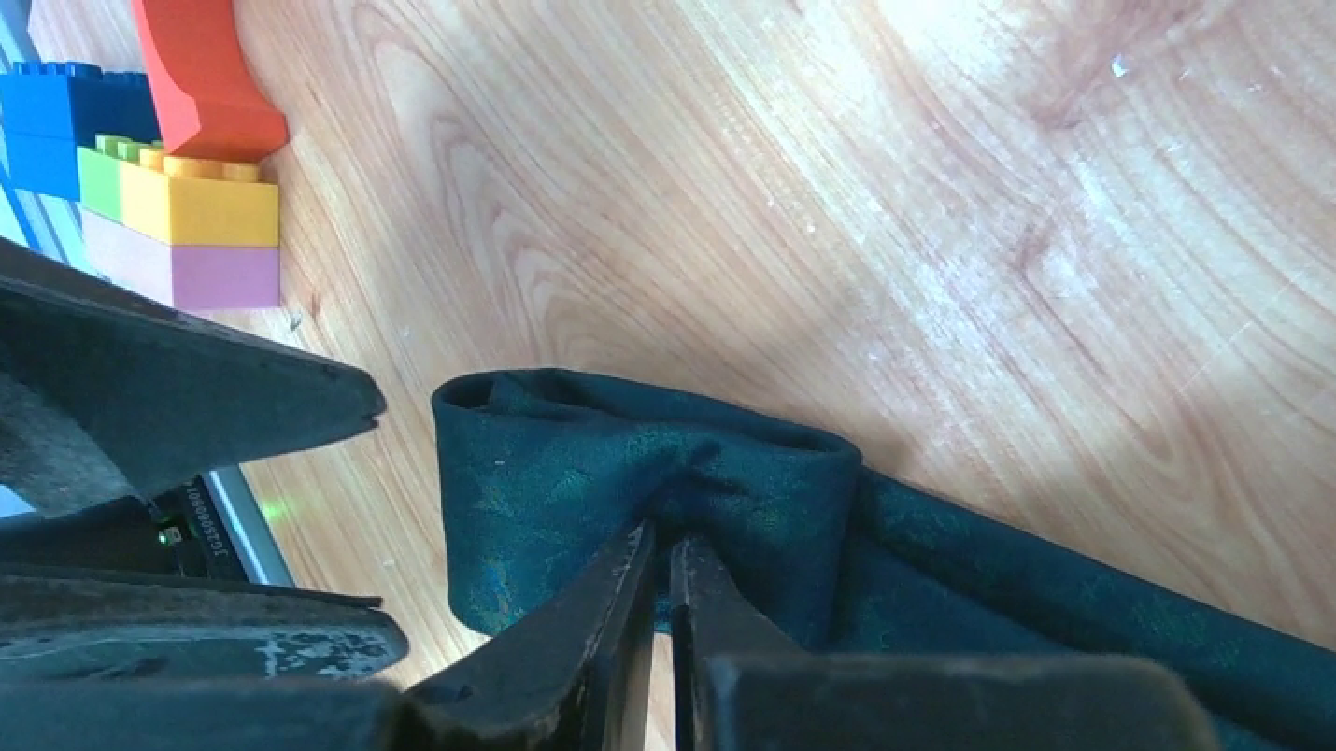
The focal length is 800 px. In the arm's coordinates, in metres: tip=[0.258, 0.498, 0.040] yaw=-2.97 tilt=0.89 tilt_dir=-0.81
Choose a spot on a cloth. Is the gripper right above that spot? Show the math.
Cloth: pixel (578, 453)
Spot straight below the gripper: (727, 514)
Error right in the image ≈ -0.011 m
Error up in the image ≈ 0.017 m
Image right, in the arm's axes = (cos(yaw), sin(yaw)) = (cos(-2.97), sin(-2.97)) = (-0.985, -0.171)
Image up, in the arm's axes = (-sin(yaw), cos(yaw)) = (0.171, -0.985)
Move = error right × image right + error up × image up = -0.011 × (-0.985, -0.171) + 0.017 × (0.171, -0.985) = (0.014, -0.015) m
Goal = tip + move = (0.258, 0.498) + (0.014, -0.015) = (0.272, 0.483) m
Distance to move = √(0.014² + (-0.015)²) = 0.021 m
Lined up (within 0.02 m)? 0.021 ≥ 0.02, so no
